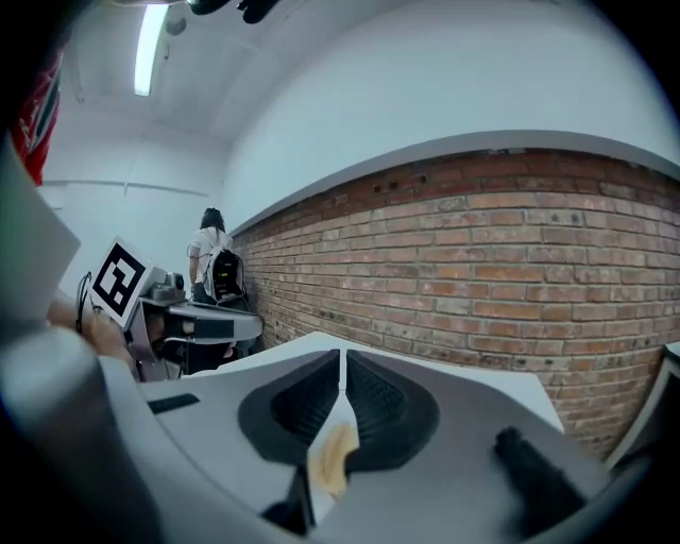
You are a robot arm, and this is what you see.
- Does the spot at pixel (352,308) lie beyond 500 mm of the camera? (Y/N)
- Y
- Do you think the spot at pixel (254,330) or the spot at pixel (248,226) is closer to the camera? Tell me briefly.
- Should be the spot at pixel (254,330).
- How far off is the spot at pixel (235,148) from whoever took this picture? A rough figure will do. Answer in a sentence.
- It's 1795 mm away.
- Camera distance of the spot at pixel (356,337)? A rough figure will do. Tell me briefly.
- Looks like 723 mm.
